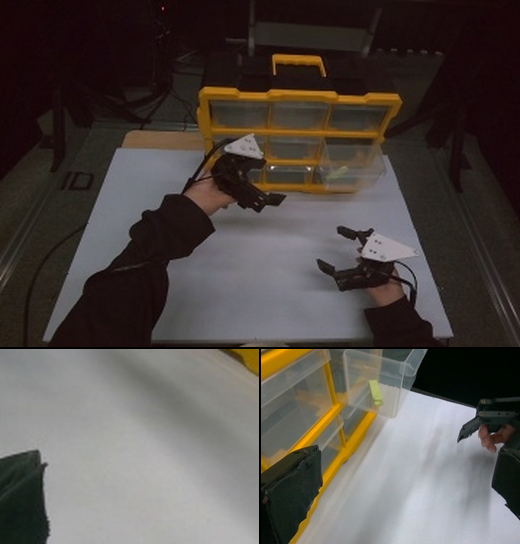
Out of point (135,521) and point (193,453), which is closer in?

point (135,521)

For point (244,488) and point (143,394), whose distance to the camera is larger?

point (143,394)

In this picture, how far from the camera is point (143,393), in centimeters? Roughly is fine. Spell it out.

thirty-two centimetres

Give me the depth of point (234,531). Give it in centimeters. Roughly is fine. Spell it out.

twenty-one centimetres

